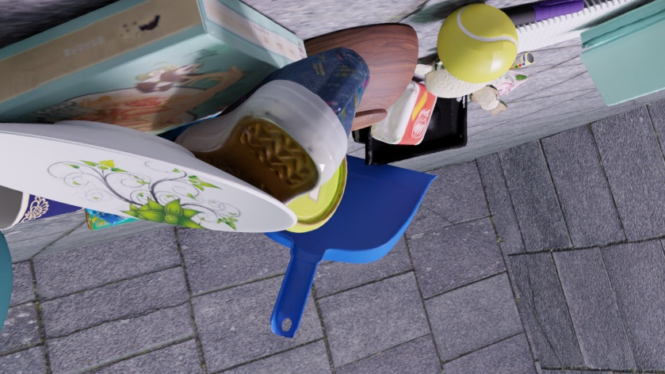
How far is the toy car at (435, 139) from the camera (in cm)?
97.5
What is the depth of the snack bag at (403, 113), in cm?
86.2
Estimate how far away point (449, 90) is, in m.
0.75
